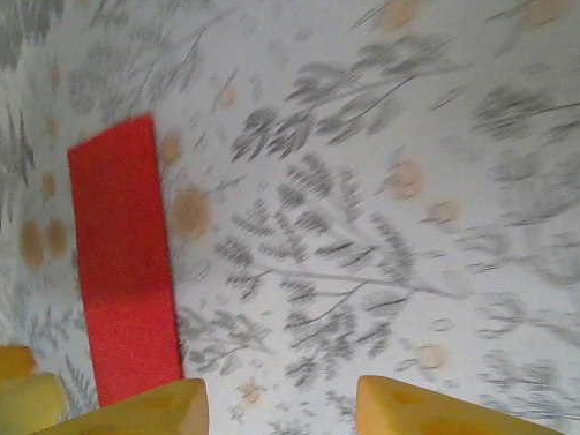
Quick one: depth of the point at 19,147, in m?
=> The depth is 0.353 metres.
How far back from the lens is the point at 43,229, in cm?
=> It's roughly 33.6 centimetres from the lens.
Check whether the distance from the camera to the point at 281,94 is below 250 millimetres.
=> yep
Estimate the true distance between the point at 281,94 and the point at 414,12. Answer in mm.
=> I'd say 64 millimetres.
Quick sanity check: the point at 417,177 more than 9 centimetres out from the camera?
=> yep
